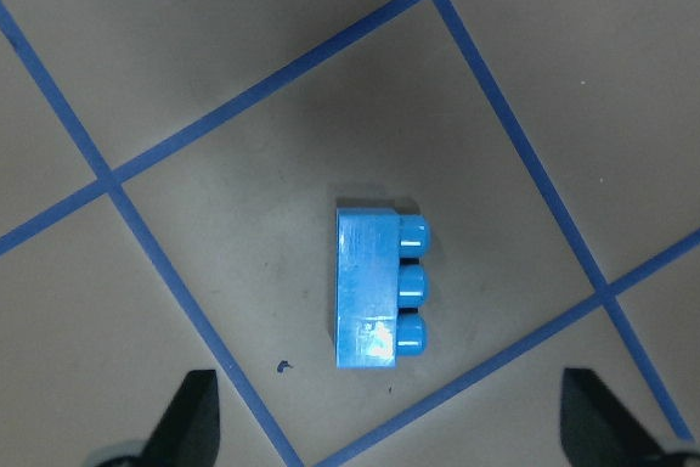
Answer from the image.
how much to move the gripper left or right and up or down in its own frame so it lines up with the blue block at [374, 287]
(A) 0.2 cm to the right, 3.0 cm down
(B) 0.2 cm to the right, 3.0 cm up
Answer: (A)
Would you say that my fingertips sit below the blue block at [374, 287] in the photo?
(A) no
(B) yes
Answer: (B)
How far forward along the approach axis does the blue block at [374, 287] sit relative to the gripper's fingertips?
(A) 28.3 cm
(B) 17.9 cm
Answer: (B)
